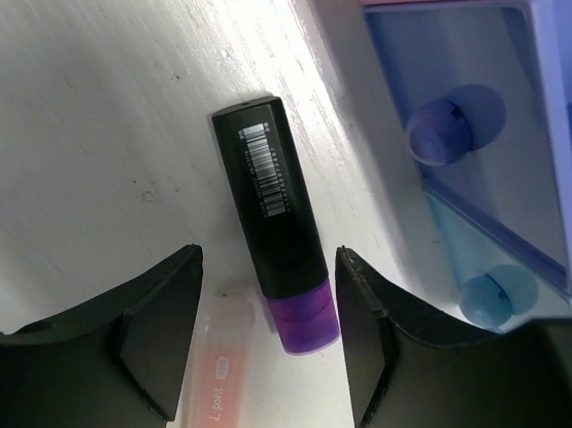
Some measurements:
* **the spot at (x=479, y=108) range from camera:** 10.0 centimetres
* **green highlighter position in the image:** no green highlighter in this image
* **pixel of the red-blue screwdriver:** not found
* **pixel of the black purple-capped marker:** (x=273, y=221)
